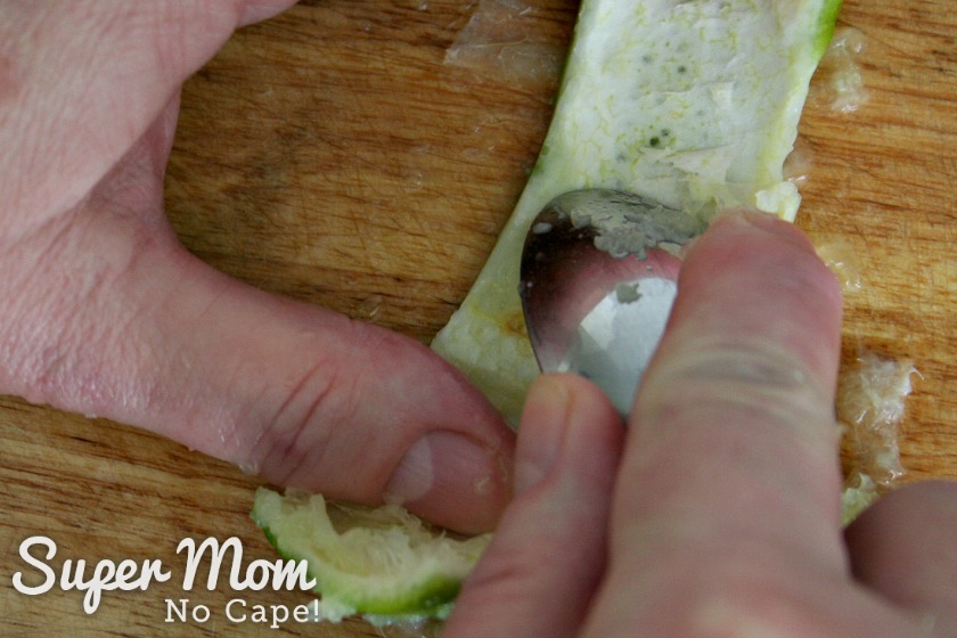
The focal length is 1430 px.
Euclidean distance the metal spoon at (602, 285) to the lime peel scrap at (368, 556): 0.049 metres
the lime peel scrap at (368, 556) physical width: 0.017 metres
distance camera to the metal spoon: 0.200 metres
